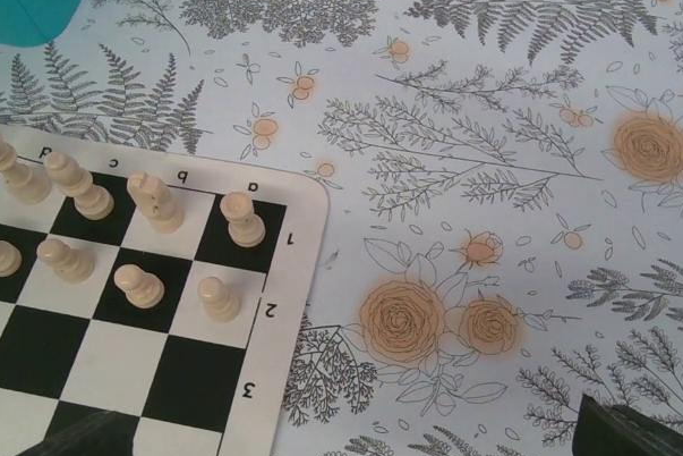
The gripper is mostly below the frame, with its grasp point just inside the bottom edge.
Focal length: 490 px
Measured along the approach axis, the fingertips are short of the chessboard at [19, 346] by 10.5 centimeters.
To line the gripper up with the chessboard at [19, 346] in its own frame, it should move 15.6 centimeters to the left and 5.5 centimeters down.
